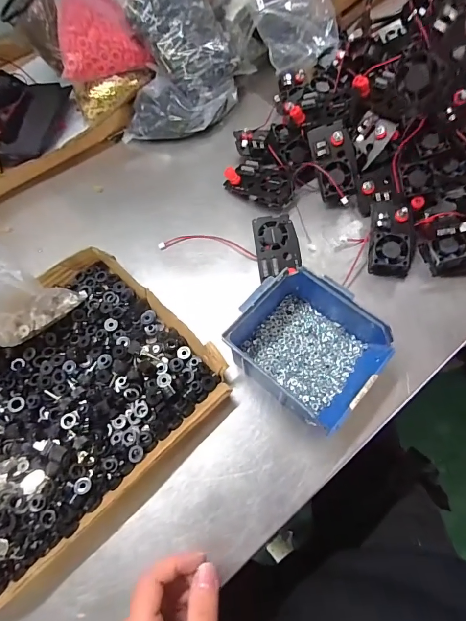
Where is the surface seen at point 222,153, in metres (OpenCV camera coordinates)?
(-0.015, -0.234, 0.548)

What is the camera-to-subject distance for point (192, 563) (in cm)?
29.0

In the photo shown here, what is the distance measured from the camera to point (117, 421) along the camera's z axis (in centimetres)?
38.3

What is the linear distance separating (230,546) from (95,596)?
5.02 inches

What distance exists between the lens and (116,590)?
13.17 inches

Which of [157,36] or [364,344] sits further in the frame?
[157,36]

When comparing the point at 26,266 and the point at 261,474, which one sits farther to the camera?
the point at 26,266

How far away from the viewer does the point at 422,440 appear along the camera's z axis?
3.601ft

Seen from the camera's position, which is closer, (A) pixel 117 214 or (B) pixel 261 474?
(B) pixel 261 474

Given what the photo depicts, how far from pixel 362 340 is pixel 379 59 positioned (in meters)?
0.41

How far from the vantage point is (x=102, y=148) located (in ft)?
1.86

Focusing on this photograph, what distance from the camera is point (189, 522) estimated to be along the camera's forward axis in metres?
0.35

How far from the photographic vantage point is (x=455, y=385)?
112.6 cm

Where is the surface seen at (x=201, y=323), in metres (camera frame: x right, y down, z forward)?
(-0.035, 0.015, 0.407)

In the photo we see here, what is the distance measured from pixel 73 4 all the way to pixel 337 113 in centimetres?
38.7

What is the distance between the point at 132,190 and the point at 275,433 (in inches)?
15.22

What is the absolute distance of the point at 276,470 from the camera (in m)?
0.37

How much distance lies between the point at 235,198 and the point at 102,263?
0.20 m

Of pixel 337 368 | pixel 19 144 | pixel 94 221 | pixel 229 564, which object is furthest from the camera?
pixel 19 144

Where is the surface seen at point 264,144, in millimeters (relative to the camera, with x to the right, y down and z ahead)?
(45, -237, 521)

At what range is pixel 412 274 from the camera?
457 millimetres

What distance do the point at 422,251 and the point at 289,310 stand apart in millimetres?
191

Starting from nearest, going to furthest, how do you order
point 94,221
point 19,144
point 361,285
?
point 361,285 < point 94,221 < point 19,144
